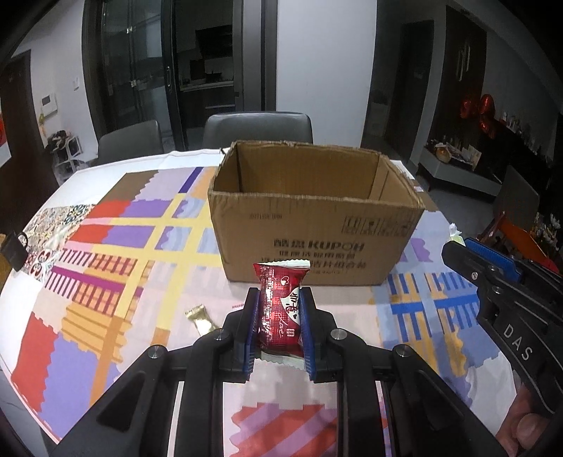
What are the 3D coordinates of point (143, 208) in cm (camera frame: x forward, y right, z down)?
(43.1, -31.6, -7.2)

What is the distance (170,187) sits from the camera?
0.49 m

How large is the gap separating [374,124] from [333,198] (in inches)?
139.77

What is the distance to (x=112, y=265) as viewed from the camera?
0.31 metres

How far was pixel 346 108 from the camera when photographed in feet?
3.78

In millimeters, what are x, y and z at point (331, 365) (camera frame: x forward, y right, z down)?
(65, 19, 44)

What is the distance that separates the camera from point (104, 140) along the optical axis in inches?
26.30

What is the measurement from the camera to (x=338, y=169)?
31.8cm

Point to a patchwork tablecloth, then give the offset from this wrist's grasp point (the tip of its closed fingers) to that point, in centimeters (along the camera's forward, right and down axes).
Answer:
(116, 246), offset (21.4, -32.5, -2.0)

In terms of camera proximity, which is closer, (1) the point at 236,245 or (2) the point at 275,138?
(1) the point at 236,245

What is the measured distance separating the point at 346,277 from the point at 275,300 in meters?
0.20

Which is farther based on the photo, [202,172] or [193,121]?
[193,121]

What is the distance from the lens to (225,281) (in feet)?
1.00

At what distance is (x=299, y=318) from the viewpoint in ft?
0.34

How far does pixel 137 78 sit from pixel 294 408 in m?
1.96

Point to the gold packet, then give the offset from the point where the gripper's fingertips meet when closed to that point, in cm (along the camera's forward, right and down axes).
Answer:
(201, 316), offset (12.7, -10.1, 6.7)

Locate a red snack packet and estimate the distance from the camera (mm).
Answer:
[281, 309], 105 mm

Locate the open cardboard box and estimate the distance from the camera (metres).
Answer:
[312,239], 0.229 metres

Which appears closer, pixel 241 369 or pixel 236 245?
pixel 241 369

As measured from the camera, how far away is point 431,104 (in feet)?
5.31

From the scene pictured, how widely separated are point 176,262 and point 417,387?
35.0 cm
